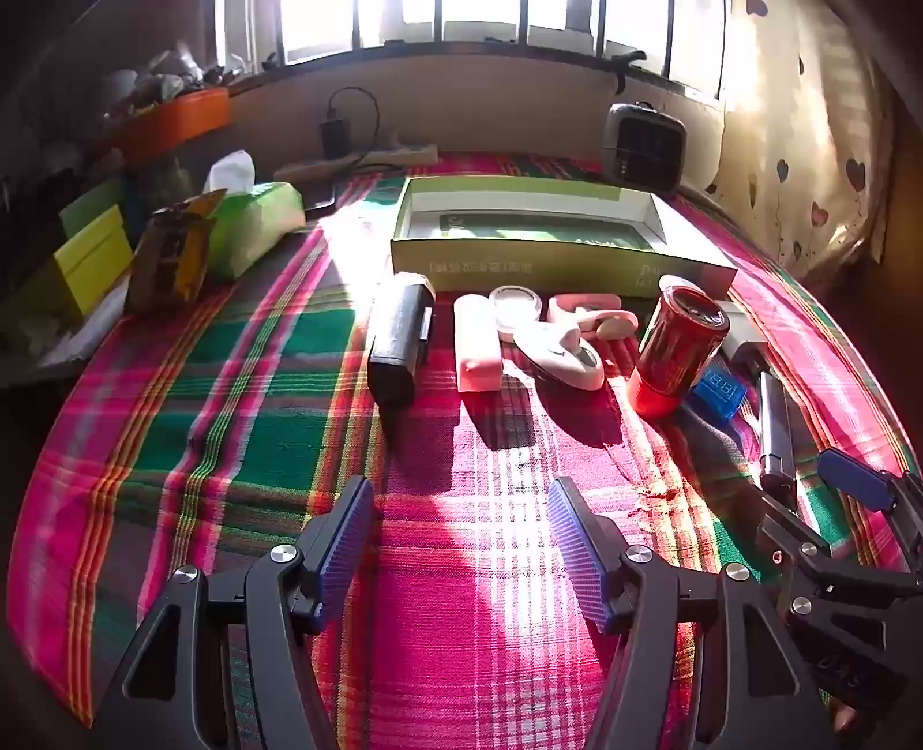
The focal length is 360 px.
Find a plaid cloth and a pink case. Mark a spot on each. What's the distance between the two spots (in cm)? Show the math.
Plaid cloth: at (213, 426), depth ≈ 14.2 cm
Pink case: at (479, 363), depth ≈ 14.1 cm
Gap in the image plane ≈ 13.1 cm
Depth gap = 14.2 - 14.1 = 0.1 cm
Total distance = √(gap in the image plane² + depth gap²) = √(13.1² + 0.1²) = 13.1 cm
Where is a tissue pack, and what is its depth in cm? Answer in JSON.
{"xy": [254, 220], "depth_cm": 22.7}
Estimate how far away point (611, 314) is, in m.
0.170
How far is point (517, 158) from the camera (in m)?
0.498
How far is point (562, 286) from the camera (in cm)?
20.4
